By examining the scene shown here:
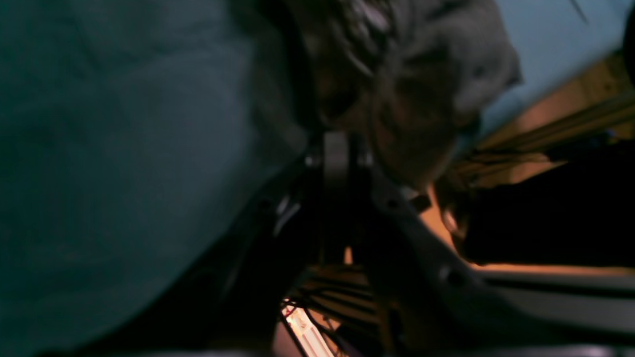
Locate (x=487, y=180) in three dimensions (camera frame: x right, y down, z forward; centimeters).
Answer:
(65.7, 0.9, 116.0)

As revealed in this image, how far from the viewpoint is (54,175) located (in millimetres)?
193

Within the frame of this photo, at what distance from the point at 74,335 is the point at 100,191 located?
0.082 metres

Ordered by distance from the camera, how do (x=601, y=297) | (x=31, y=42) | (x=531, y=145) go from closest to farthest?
(x=601, y=297) < (x=31, y=42) < (x=531, y=145)

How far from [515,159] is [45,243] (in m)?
1.093

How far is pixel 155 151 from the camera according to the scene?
213 mm

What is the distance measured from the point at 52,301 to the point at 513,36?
0.488 meters

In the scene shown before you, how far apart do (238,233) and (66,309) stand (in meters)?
0.172

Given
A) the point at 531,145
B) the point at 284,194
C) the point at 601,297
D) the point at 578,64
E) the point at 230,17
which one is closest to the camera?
the point at 284,194

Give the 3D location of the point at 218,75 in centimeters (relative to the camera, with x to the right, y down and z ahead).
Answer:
(-7.3, -7.7, 23.7)

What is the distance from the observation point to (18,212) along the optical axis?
7.23 inches

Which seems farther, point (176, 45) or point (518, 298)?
point (176, 45)

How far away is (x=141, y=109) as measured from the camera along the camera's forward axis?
8.49 inches

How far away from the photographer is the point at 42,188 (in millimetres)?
190

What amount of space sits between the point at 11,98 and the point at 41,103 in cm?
1.5

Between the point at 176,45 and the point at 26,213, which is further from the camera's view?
the point at 176,45

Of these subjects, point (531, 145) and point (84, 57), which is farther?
point (531, 145)

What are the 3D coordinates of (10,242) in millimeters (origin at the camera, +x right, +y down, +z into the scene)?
(-170, 36, 180)

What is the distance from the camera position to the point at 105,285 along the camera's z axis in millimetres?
188

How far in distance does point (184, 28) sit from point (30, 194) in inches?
5.79

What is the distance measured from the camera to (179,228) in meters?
0.207

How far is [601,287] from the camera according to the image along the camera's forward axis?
6.22 inches

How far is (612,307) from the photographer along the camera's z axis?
0.145 meters
